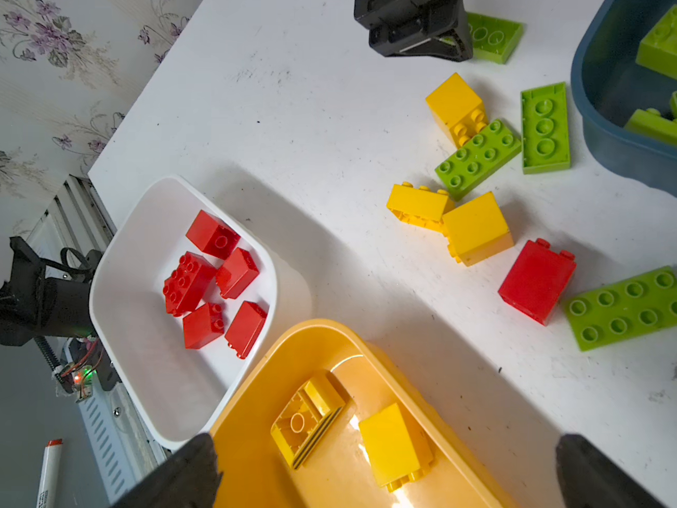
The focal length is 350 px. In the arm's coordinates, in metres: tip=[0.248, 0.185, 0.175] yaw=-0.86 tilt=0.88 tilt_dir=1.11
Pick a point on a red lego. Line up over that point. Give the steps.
Red lego: at (538, 278)
Where the gripper would land: (485, 406)
Gap right in the image ≈ 0.044 m
Gap up in the image ≈ 0.071 m
Image right, in the arm's axes = (cos(yaw), sin(yaw)) = (cos(-0.86), sin(-0.86)) = (0.652, -0.758)
Image up, in the arm's axes = (-sin(yaw), cos(yaw)) = (0.758, 0.652)
Move = gap right × image right + gap up × image up = 0.044 × (0.652, -0.758) + 0.071 × (0.758, 0.652) = (0.083, 0.013) m
New position = tip + move = (0.248, 0.185) + (0.083, 0.013) = (0.331, 0.198) m
Distance to move = √(0.083² + 0.013²) = 0.084 m
Lined up before the move (within 0.02 m)? 0.084 ≥ 0.02, so no
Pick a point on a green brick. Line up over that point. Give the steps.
Green brick: at (635, 307)
Where the gripper would land: (485, 406)
Gap right in the image ≈ 0.094 m
Gap up in the image ≈ 0.055 m
Image right, in the arm's axes = (cos(yaw), sin(yaw)) = (cos(-0.86), sin(-0.86)) = (0.652, -0.758)
Image up, in the arm's axes = (-sin(yaw), cos(yaw)) = (0.758, 0.652)
Move = gap right × image right + gap up × image up = 0.094 × (0.652, -0.758) + 0.055 × (0.758, 0.652) = (0.103, -0.035) m
New position = tip + move = (0.248, 0.185) + (0.103, -0.035) = (0.351, 0.150) m
Distance to move = √(0.103² + (-0.035)²) = 0.109 m
Lined up before the move (within 0.02 m)? 0.109 ≥ 0.02, so no
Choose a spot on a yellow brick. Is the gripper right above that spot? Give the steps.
Yellow brick: at (476, 229)
Where the gripper would land: (485, 406)
Gap right in the image ≈ 0.010 m, ignoring height (the point only appears left of the landing spot because of the viewpoint)
Gap up in the image ≈ 0.108 m
Image right, in the arm's axes = (cos(yaw), sin(yaw)) = (cos(-0.86), sin(-0.86)) = (0.652, -0.758)
Image up, in the arm's axes = (-sin(yaw), cos(yaw)) = (0.758, 0.652)
Move = gap right × image right + gap up × image up = 0.010 × (0.652, -0.758) + 0.108 × (0.758, 0.652) = (0.088, 0.063) m
New position = tip + move = (0.248, 0.185) + (0.088, 0.063) = (0.336, 0.248) m
Distance to move = √(0.088² + 0.063²) = 0.108 m
Lined up (within 0.02 m)? 0.108 ≥ 0.02, so no
